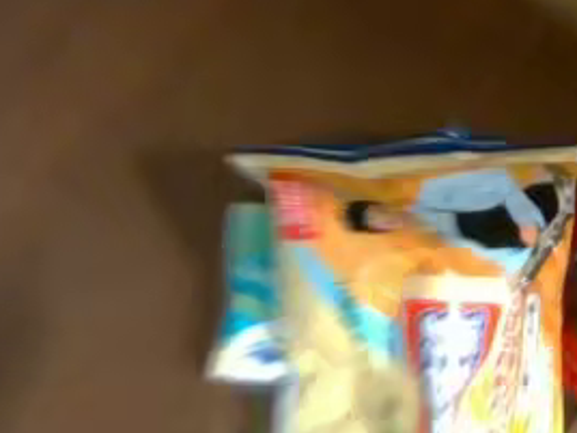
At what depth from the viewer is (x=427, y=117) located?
1.089ft

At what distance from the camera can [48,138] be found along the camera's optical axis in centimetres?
35.5

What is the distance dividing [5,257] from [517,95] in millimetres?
247

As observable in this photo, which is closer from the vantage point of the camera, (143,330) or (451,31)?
(143,330)

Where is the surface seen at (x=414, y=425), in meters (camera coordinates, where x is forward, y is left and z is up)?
(0.224, -0.041, -0.068)

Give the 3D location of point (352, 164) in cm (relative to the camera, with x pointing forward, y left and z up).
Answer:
(23.2, -2.2, 1.7)

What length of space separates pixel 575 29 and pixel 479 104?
0.222 feet

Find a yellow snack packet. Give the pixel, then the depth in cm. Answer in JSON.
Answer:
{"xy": [416, 371], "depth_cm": 22.4}

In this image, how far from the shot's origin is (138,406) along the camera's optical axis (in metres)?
0.310

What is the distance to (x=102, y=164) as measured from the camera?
347 mm

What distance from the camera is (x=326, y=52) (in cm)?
35.0

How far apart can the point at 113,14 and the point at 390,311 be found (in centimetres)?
22.9

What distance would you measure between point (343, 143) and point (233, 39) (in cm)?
7.8

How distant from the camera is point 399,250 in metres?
0.223

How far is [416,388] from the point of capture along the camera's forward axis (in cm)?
22.4

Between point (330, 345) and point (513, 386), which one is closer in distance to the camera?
point (513, 386)

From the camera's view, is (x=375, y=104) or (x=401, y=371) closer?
(x=401, y=371)

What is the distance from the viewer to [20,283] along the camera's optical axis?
1.099 ft
